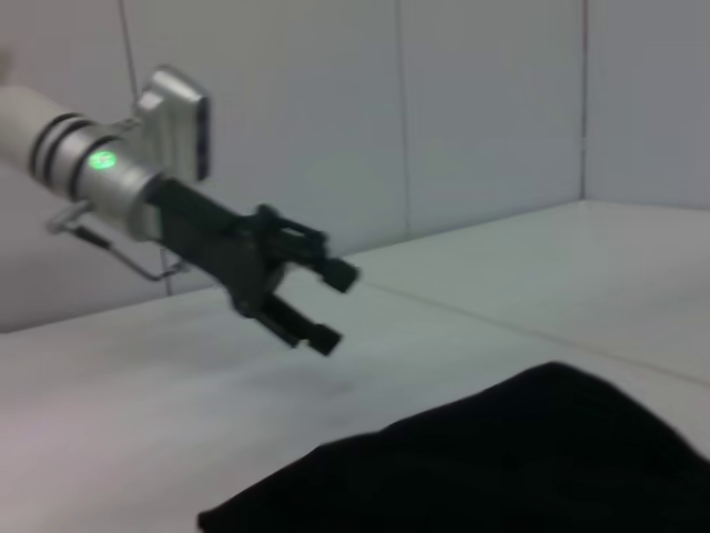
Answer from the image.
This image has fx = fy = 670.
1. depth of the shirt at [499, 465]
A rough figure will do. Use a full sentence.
The shirt at [499, 465] sits 37 cm from the camera.
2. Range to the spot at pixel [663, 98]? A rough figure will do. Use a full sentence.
The depth of the spot at pixel [663, 98] is 109 cm.
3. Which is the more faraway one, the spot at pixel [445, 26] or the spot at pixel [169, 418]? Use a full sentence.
Of the spot at pixel [445, 26] and the spot at pixel [169, 418], the camera is farther from the spot at pixel [445, 26].
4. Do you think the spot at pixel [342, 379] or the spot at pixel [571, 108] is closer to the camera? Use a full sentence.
Measured from the camera, the closer of the spot at pixel [342, 379] and the spot at pixel [571, 108] is the spot at pixel [342, 379].
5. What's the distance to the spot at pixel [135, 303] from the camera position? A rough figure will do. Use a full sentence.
The distance from the camera to the spot at pixel [135, 303] comes out to 82 cm.
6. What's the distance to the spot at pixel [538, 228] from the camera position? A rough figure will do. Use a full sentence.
The spot at pixel [538, 228] has a depth from the camera of 107 cm.
